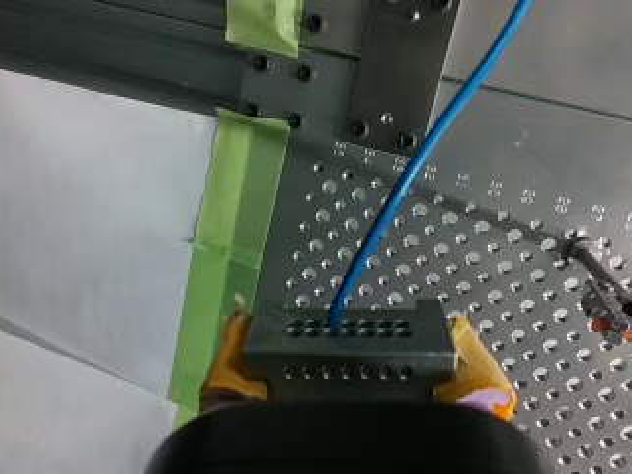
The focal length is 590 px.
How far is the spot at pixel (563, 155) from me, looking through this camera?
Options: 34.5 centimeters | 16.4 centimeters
34.5 centimeters
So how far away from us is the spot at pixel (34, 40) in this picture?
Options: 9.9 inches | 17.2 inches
17.2 inches
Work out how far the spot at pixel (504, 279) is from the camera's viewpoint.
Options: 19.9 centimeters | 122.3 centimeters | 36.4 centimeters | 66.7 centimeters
36.4 centimeters
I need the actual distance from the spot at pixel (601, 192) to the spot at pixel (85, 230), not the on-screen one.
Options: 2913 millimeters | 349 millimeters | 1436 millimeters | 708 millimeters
349 millimeters
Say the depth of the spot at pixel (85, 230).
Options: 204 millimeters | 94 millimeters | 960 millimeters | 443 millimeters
443 millimeters
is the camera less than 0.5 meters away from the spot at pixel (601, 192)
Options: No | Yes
Yes
